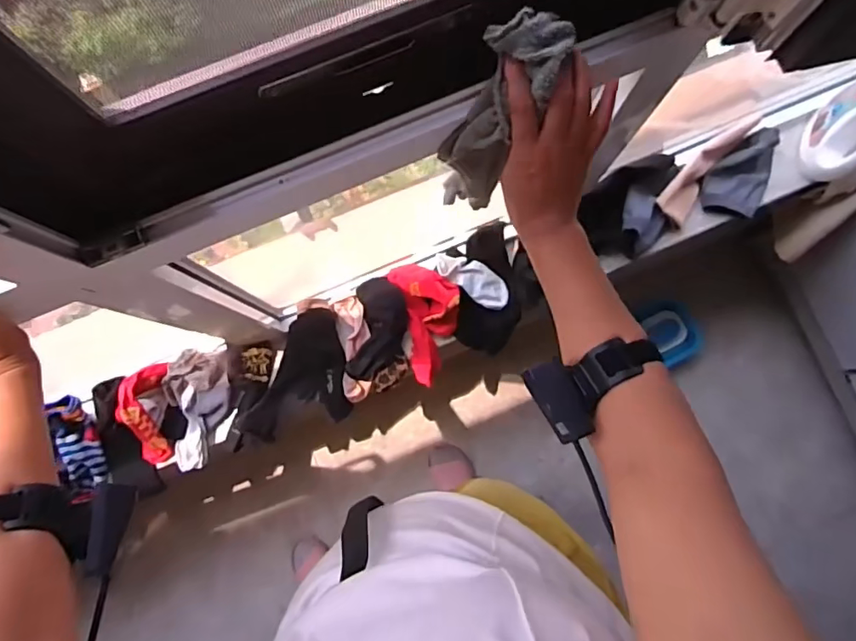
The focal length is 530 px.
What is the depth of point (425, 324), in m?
0.927
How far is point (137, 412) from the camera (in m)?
0.891
